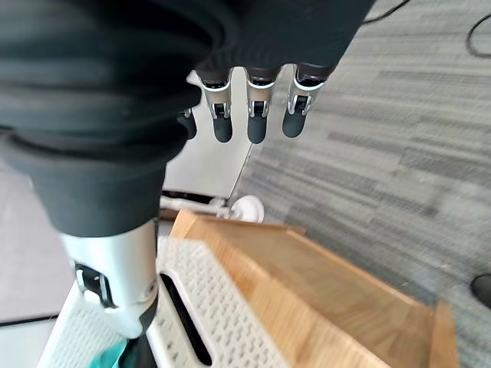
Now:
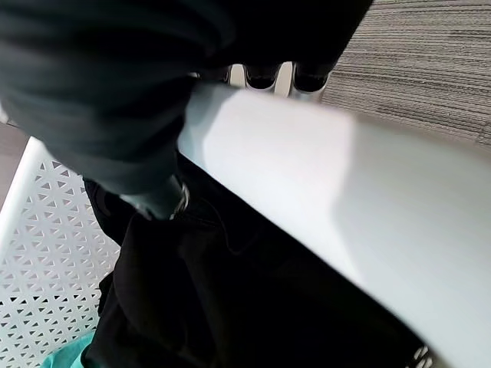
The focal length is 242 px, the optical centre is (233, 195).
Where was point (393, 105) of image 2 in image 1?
[339, 135]
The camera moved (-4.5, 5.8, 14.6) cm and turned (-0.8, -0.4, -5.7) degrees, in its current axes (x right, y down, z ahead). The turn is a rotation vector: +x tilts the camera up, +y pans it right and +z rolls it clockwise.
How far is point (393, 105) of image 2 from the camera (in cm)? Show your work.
Match in image 1: (339, 135)
Lens distortion: small
Without the rotation = (339, 135) rotated by (0.8, 0.4, 5.7) degrees = (347, 142)
Disparity in x = 347 − 393 = -46 px
Pixels from centre = 347 − 233 = 114 px
Depth = (focal length × move right − pixels from centre × move ahead) ÷ disparity = (242 × (-4.5) − 114 × 14.6) ÷ (-46) = (-1089 − 1664.4) ÷ (-46) = -2753.4 ÷ (-46) = 59.9 cm
